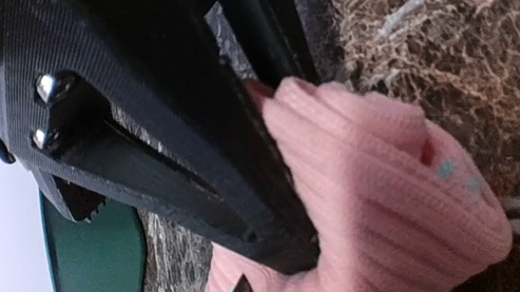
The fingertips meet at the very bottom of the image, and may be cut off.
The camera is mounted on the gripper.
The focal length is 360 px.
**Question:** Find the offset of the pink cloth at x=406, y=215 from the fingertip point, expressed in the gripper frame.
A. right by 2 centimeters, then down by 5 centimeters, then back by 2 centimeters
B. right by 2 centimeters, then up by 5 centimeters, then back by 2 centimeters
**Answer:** B. right by 2 centimeters, then up by 5 centimeters, then back by 2 centimeters

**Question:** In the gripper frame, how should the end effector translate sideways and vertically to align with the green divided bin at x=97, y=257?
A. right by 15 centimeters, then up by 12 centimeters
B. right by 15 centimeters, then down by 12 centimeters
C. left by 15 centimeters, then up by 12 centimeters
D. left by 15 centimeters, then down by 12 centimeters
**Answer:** D. left by 15 centimeters, then down by 12 centimeters

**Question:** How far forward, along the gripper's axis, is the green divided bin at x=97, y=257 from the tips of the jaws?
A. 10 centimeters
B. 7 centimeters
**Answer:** A. 10 centimeters

